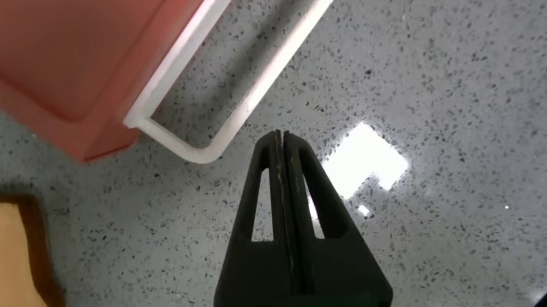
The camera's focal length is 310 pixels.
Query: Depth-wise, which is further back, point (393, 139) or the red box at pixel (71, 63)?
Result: Point (393, 139)
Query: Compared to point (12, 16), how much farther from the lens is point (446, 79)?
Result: 9.9 cm
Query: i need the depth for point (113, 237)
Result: 22.2 cm
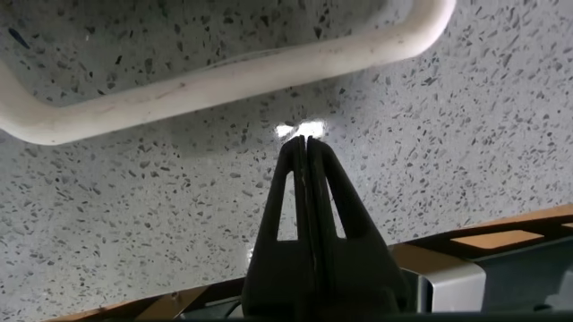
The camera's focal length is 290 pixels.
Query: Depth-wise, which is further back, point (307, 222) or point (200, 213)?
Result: Point (200, 213)
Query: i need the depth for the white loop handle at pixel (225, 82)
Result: 9.2 cm
